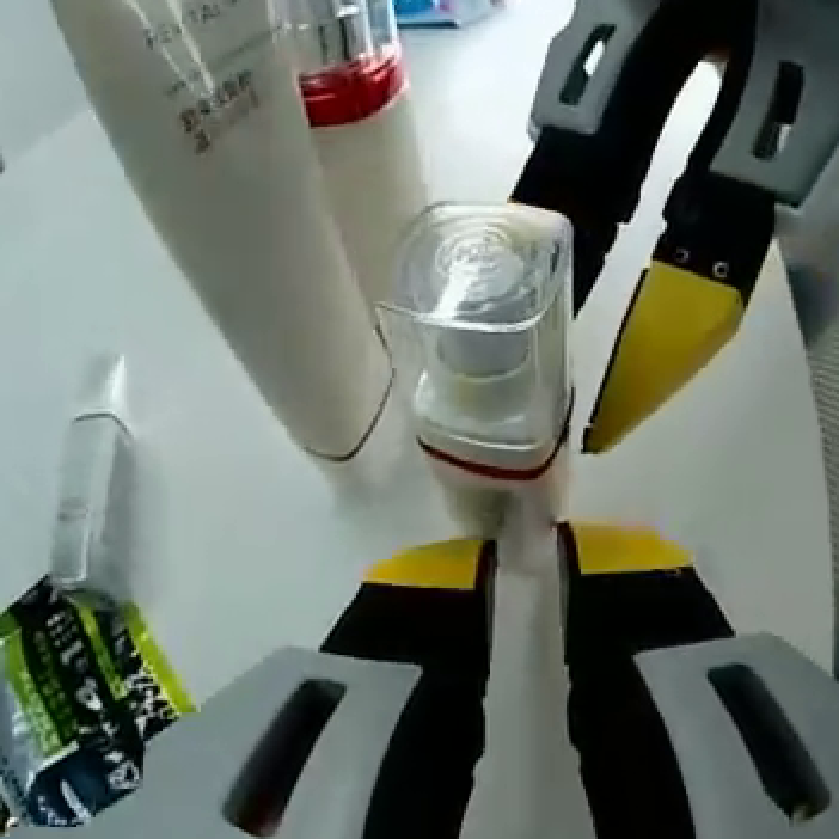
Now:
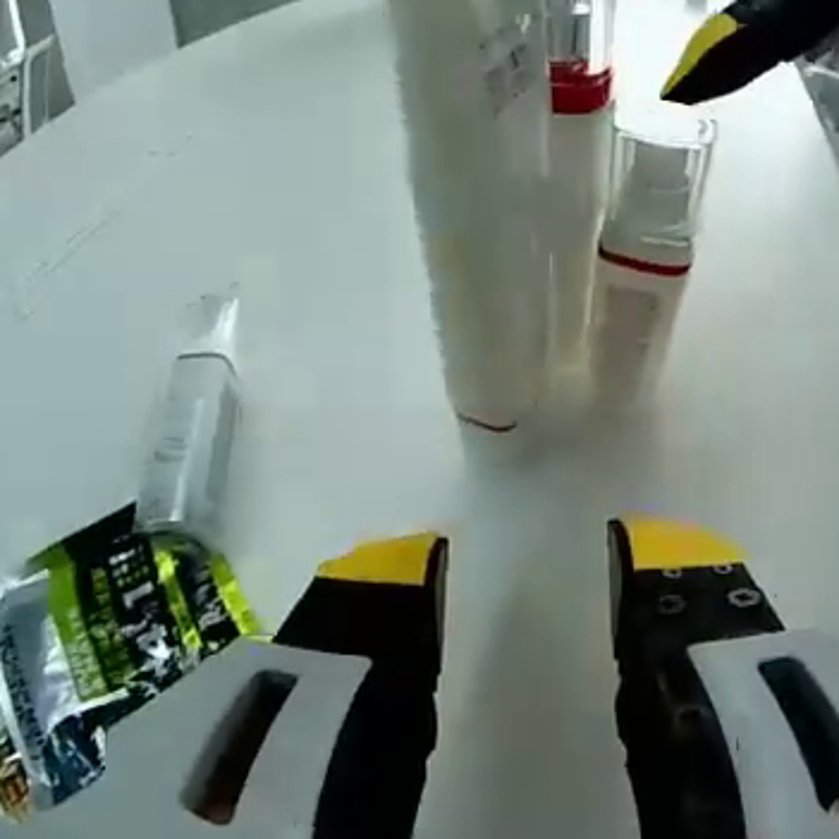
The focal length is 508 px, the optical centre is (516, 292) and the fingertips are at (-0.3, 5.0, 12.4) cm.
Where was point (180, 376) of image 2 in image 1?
[76, 438]
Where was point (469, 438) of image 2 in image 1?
[325, 469]
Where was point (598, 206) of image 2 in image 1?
[403, 199]
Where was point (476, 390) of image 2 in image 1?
[305, 423]
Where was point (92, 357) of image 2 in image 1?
[12, 431]
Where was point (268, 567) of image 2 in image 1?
[172, 614]
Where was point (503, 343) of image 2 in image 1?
[310, 371]
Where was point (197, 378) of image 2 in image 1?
[91, 439]
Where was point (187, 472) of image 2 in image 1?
[89, 529]
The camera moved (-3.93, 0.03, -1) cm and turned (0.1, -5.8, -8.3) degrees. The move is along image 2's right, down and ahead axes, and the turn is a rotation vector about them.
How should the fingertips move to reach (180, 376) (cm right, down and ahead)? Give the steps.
Same point in image 1: (76, 438)
Lens distortion: too large to triangulate
Depth ~ 17.6 cm
Right of the camera ~ -14.1 cm
Down from the camera ~ 3.5 cm
Offset = (right, down, depth) - fingertips = (-14.1, 3.5, 17.6) - (-0.3, 5.0, 12.4) = (-13.8, -1.5, 5.2) cm
Between the fingers? no
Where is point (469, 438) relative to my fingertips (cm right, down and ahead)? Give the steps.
Same point in image 1: (325, 469)
Lens distortion: too large to triangulate
Depth ~ 17.5 cm
Right of the camera ~ -1.7 cm
Down from the camera ~ 5.2 cm
Offset = (right, down, depth) - fingertips = (-1.7, 5.2, 17.5) - (-0.3, 5.0, 12.4) = (-1.4, 0.2, 5.1) cm
Between the fingers? no
